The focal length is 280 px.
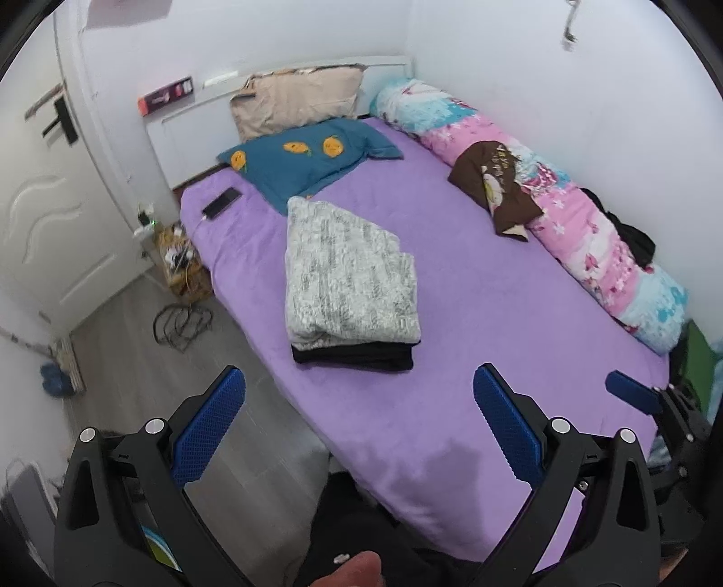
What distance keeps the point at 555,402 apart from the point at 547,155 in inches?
47.07

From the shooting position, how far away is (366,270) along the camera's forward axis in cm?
60.9

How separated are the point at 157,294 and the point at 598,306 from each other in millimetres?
2239

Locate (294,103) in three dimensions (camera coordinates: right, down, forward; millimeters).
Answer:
(-284, -875, 1035)

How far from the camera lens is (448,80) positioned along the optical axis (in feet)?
4.039

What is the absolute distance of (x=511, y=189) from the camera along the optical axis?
97.7 centimetres

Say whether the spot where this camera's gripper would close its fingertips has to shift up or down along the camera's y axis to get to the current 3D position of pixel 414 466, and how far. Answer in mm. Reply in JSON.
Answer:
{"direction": "down", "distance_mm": 383}

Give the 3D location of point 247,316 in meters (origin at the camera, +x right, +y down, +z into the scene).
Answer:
(-0.318, 0.060, 0.773)

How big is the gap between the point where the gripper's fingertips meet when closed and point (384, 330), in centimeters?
43.1

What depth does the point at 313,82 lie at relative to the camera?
1.008 meters

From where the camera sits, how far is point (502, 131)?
1.086 meters

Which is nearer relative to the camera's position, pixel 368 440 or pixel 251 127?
pixel 368 440

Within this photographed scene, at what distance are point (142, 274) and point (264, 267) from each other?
1.172 meters

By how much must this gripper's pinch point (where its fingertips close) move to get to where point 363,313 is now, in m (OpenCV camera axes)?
(0.012, 0.000, 0.420)

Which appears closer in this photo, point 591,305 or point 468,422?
point 468,422

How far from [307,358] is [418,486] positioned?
16.81 inches

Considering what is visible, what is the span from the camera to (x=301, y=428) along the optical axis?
108.5 cm

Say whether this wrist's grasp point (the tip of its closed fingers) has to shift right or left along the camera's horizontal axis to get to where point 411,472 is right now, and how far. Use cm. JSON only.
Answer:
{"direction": "right", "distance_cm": 13.3}

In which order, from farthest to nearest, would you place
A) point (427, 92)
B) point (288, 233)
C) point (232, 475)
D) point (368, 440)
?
point (427, 92) → point (232, 475) → point (288, 233) → point (368, 440)

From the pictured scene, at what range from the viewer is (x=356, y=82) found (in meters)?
1.104

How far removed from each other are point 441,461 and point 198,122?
148.7 cm

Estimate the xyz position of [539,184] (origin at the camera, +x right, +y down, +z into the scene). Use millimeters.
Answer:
(807, -496, 976)

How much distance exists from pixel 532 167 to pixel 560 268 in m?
0.489

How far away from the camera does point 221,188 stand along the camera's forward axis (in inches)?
40.72

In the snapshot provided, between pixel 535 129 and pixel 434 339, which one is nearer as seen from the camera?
pixel 434 339

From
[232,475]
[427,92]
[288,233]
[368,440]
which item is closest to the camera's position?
[368,440]

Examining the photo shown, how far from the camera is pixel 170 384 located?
43.88 inches
